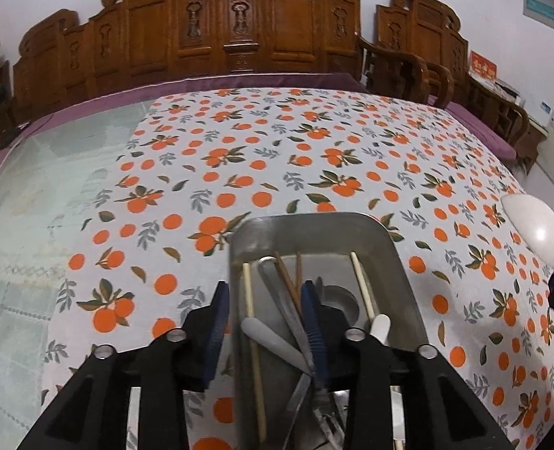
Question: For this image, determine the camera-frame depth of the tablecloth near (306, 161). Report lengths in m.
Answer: 0.329 m

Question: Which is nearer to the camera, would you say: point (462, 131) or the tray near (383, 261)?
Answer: The tray near (383, 261)

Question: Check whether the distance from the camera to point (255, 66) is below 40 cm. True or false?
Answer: False

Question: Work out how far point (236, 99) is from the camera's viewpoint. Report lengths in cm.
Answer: 47.9 cm

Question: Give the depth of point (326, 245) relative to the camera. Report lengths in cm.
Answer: 21.7 cm

